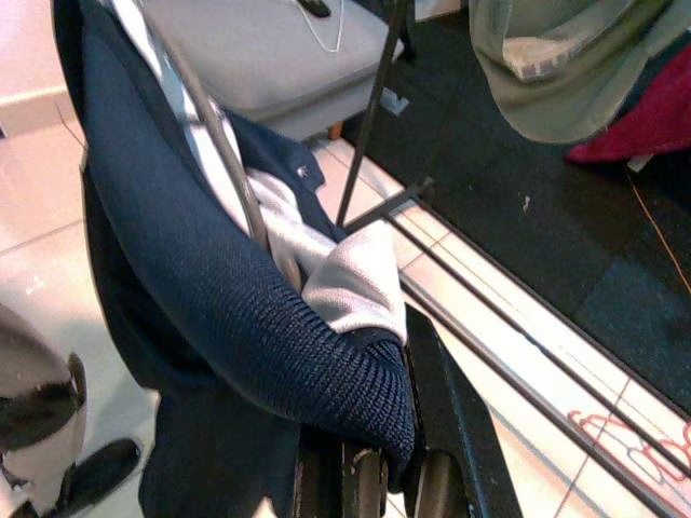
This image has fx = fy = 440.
From this vantage point, how far off is pixel x=660, y=472?
A) 180.4cm
B) 391.8cm
C) 83.1cm
D) 850.7cm
C)

If you measured from the camera, would pixel x=56, y=416 or pixel x=574, y=360 be closer?
A) pixel x=574, y=360
B) pixel x=56, y=416
B)

Estimate the distance from the camera to pixel x=619, y=318.
A) 102.5cm
B) 22.5cm
C) 48.0cm
A)

What's the distance to pixel x=565, y=314 from the camera position?
A) 47.6cm
B) 101.4cm
B)

What distance is there between pixel x=565, y=314 and pixel x=56, y=416?
A) 236.0cm
B) 364.0cm
C) 99.2cm
D) 153.1cm
C)

